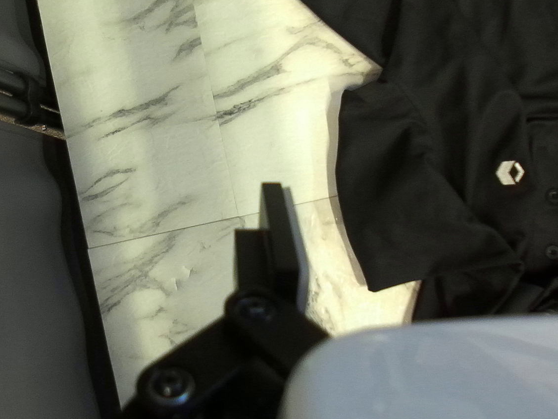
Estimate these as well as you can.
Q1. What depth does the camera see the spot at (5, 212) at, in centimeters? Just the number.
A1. 43

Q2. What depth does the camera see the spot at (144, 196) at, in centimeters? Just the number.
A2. 51

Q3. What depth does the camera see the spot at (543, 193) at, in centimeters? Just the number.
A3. 50

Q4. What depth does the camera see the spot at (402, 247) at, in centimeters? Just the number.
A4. 48

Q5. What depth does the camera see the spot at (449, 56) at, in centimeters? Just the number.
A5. 48

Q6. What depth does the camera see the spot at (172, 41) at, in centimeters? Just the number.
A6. 51

